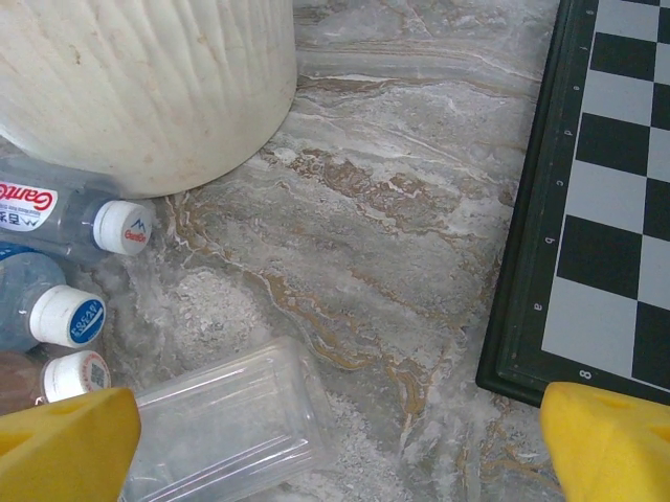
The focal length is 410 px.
Question: Would a gripper entering from the left border of the photo reach the blue bottle @ (x=45, y=311) sooner than one entering from the right border?
Answer: yes

Question: Left or right: which direction should I push the brown bottle @ (x=31, y=382) to widen its gap from the photo's centre line?
Answer: left

Question: From the wrist camera's view, if the gripper slides left, is it moving toward or away from the brown bottle @ (x=31, y=382)?
Answer: toward

